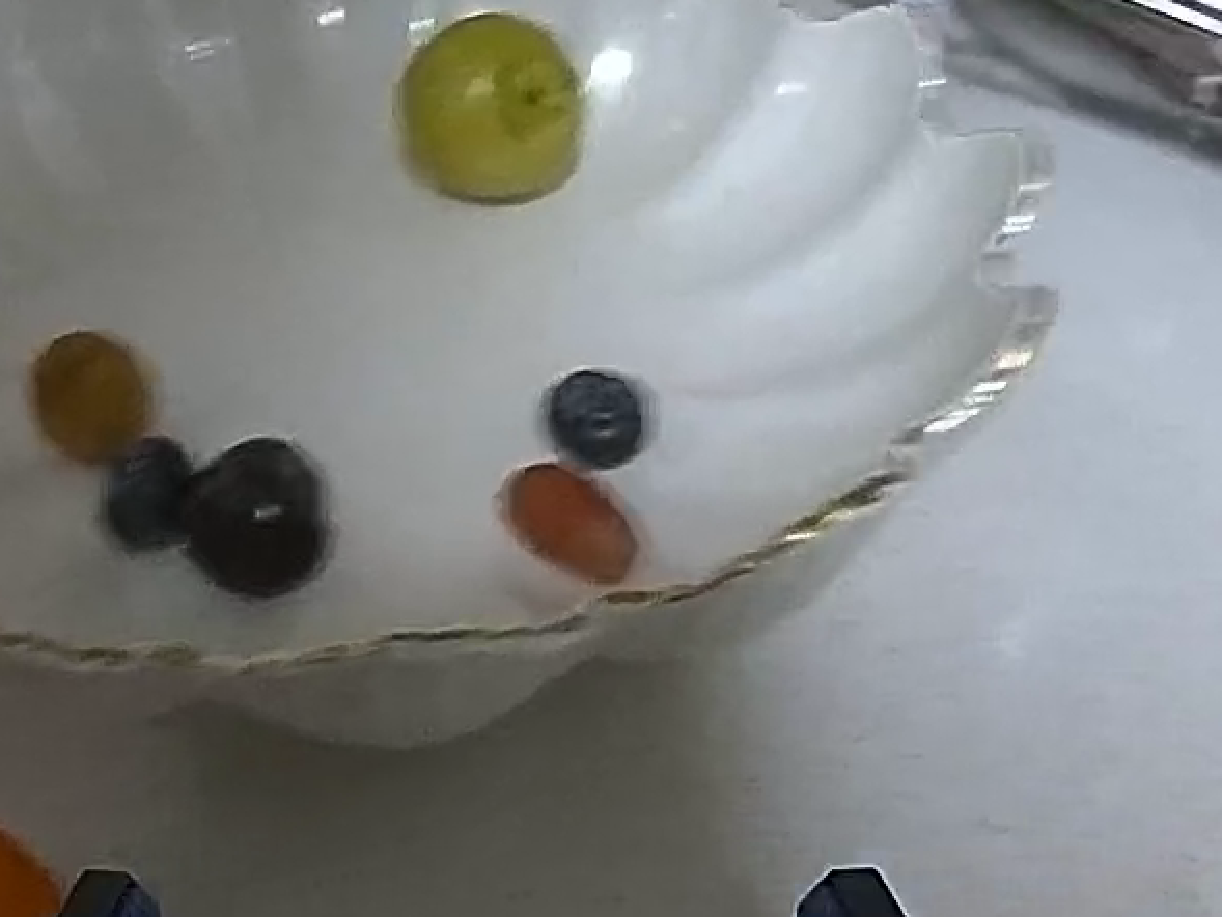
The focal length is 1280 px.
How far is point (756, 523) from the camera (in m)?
0.229
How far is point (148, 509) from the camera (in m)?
0.234
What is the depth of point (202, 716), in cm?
22.9
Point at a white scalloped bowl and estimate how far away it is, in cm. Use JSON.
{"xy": [152, 146], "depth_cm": 32.9}
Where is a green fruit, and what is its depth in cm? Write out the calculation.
Location: (486, 90)
Opposite edges: (399, 107), (581, 107)
Apparent size = 581 - 399 = 182 px
True size ~ 4.6 cm
Distance = focal length * true size / apparent size = 1280 * 4.6 / 182 = 32.4 cm
